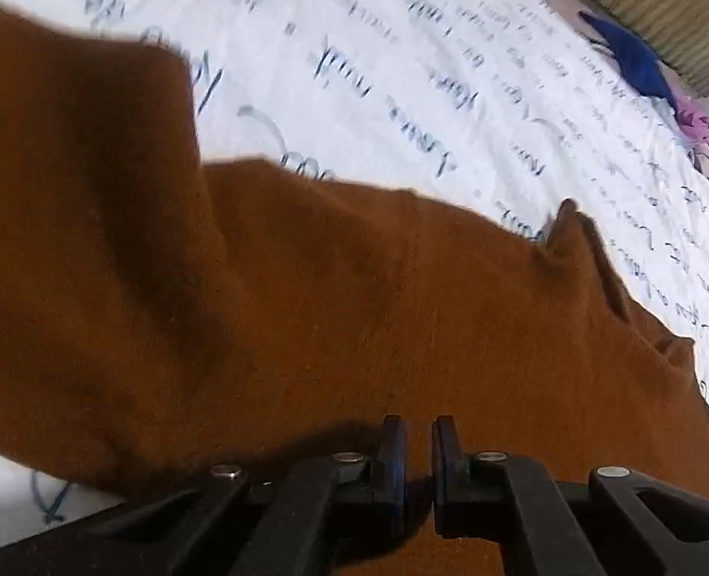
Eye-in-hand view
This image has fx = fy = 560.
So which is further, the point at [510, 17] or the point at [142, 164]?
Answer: point at [510, 17]
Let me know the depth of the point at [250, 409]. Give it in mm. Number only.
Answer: 146
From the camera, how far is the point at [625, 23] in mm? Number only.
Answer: 1427
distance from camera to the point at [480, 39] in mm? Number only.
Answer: 384
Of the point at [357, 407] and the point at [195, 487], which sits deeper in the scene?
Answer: point at [357, 407]
